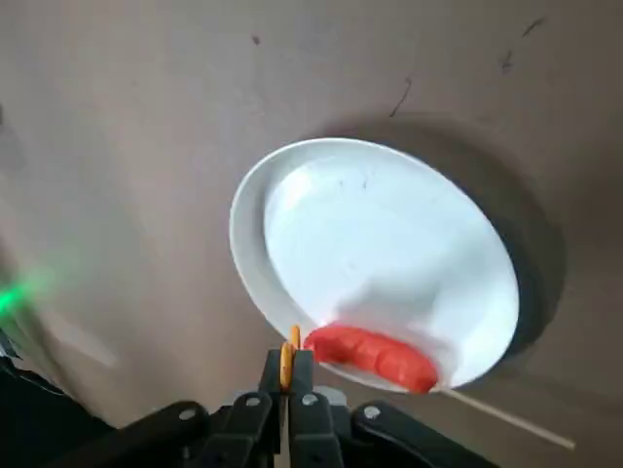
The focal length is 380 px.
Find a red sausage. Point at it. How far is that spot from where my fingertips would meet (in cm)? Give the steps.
Where the fingertips would meet: pixel (292, 368), depth ≈ 15.6 cm
Red sausage: pixel (371, 351), depth ≈ 24.7 cm
Forward = object depth − fingertip depth = 24.7 − 15.6 = 9.1 cm
Right of the fingertips ≈ 4.7 cm
Down from the fingertips ≈ 2.1 cm
Total distance = √(forward² + right² + down²) = √(9.1² + 4.7² + 2.1²) = 10.5 cm
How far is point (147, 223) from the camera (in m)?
0.348
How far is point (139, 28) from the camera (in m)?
0.238
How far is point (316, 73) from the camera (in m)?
0.196
